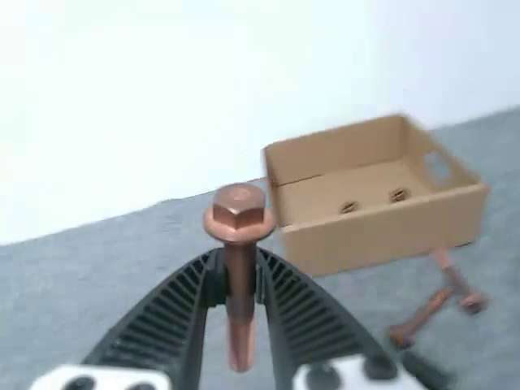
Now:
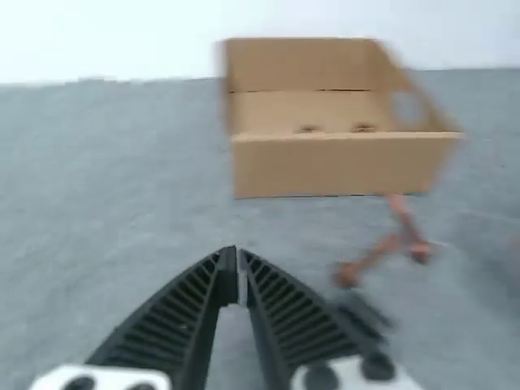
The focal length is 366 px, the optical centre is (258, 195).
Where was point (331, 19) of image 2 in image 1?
[353, 108]
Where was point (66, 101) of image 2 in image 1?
[152, 221]
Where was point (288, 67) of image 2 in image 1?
[323, 156]
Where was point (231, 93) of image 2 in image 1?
[278, 186]
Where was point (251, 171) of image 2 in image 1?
[300, 254]
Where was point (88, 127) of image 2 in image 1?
[170, 239]
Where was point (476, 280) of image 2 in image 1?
out of view
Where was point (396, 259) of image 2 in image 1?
[449, 314]
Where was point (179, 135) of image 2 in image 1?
hidden
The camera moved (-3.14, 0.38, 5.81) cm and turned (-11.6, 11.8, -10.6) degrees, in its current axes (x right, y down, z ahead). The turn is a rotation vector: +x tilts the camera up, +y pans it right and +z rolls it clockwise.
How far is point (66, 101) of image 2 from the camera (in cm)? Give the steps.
In image 1: (152, 221)
Lens distortion: small
With the camera's turn undone = (152, 221) rotated by (11.6, -11.8, 10.6) degrees = (66, 116)
Disparity in y = 116 − 101 = 15 px
Pixels from centre = 116 − 195 = -79 px
Depth = (focal length × move down − pixels from centre × move ahead) / disparity = (366 × 0.38 − (-79) × 5.81) / 15 = (139.08 − (-458.99)) / 15 = 598.07 / 15 = 39.9 cm
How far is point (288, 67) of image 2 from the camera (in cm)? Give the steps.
In image 1: (323, 156)
Lens distortion: small
With the camera's turn undone = (323, 156) rotated by (11.6, -11.8, 10.6) degrees = (261, 86)
Disparity in x = 261 − 288 = -27 px
Pixels from centre = 261 − 258 = 3 px
Depth = (focal length × move right − pixels from centre × move ahead) / disparity = (366 × (-3.14) − 3 × 5.81) / (-27) = (-1149.24 − 17.43) / (-27) = -1166.67 / (-27) = 43.2 cm
